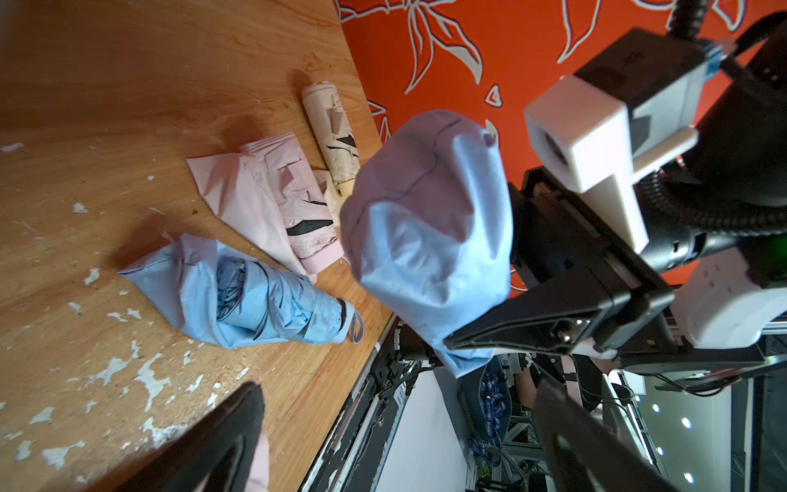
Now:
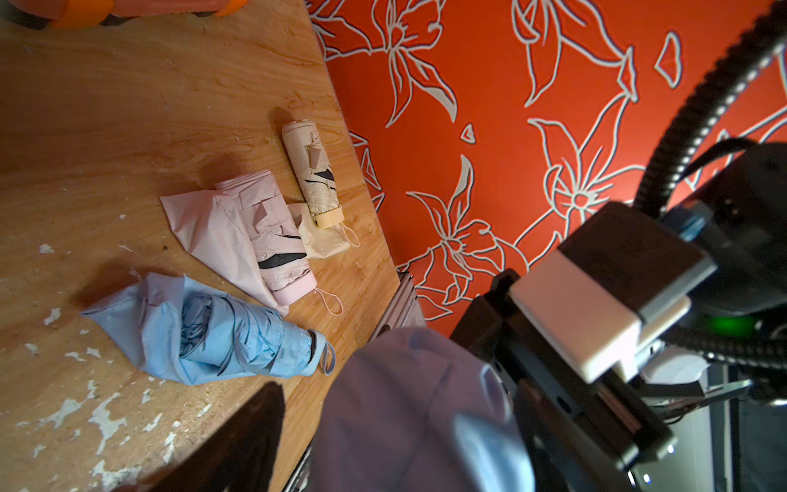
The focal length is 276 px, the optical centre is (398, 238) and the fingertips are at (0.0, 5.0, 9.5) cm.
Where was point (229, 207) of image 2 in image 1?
[256, 169]
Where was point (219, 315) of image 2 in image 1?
[253, 279]
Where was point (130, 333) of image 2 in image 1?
[168, 294]
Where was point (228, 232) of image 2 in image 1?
[256, 195]
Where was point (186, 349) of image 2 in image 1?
[223, 312]
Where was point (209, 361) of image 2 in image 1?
[245, 324]
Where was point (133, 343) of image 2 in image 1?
[171, 305]
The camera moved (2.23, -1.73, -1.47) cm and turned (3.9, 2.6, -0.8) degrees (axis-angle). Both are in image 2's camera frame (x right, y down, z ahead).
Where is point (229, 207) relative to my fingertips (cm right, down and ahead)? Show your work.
Match in image 1: (256, 169)
Lens distortion: small, but non-square pixels can throw off triangulation
Depth ≈ 28.1 cm
Right of the camera ≈ -17.2 cm
Down from the camera ≈ -2.9 cm
From the fingertips = (right, down, depth) − fingertips = (-17.2, -2.9, 28.1) − (0.0, 5.0, 9.5) = (-17.2, -7.9, 18.6) cm
If I closed now, would that point be between the fingertips? no
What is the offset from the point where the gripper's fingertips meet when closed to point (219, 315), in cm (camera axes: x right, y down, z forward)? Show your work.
Match in image 1: (253, 279)
Lens distortion: small, but non-square pixels can throw off triangulation
Depth ≈ 24.4 cm
Right of the camera ≈ -15.8 cm
Down from the camera ≈ 6.4 cm
From the fingertips = (right, down, depth) − fingertips = (-15.8, 6.4, 24.4) − (0.0, 5.0, 9.5) = (-15.8, 1.4, 14.9) cm
If I closed now, would that point be between the fingertips? no
